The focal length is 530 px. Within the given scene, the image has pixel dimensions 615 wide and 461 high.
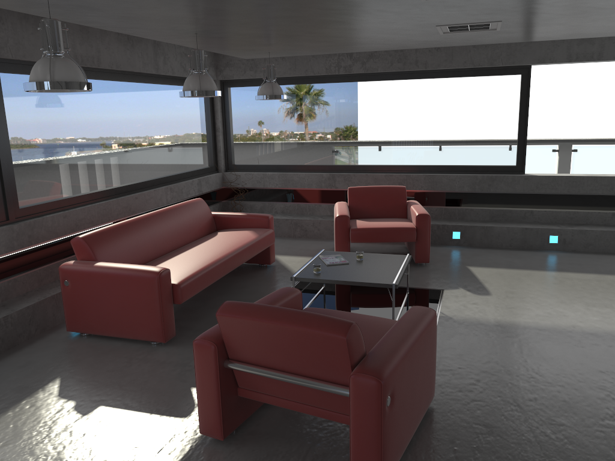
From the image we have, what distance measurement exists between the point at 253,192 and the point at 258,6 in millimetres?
5201

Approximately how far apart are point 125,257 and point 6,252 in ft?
3.39

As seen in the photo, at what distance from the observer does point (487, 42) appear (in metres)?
6.11

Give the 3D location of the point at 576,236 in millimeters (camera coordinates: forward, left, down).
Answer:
(7083, -3574, 76)

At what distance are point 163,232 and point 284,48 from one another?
8.36 feet

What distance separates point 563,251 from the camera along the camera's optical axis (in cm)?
715

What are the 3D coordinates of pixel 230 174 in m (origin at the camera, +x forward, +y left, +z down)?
(8.85, 1.27, -0.92)

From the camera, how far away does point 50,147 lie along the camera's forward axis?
5.50 m

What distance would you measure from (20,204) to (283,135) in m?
4.40

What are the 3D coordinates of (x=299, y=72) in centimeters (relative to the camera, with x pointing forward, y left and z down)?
(813, 11, -242)

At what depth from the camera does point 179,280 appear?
15.2 feet

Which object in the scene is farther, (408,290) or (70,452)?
(408,290)

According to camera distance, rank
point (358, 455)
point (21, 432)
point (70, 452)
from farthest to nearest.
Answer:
point (21, 432), point (70, 452), point (358, 455)

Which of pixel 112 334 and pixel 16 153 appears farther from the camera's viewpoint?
pixel 16 153

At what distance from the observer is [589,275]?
6.11 meters

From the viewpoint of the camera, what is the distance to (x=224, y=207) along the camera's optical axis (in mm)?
9008

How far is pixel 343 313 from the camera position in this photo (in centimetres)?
375

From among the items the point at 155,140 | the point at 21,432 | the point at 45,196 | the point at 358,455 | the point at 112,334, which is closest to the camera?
the point at 358,455

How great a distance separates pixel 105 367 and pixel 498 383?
2.97m

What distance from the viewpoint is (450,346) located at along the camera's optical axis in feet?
14.3

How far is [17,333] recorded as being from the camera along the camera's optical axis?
4619mm

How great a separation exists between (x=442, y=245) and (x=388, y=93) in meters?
2.39

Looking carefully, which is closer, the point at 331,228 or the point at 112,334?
the point at 112,334
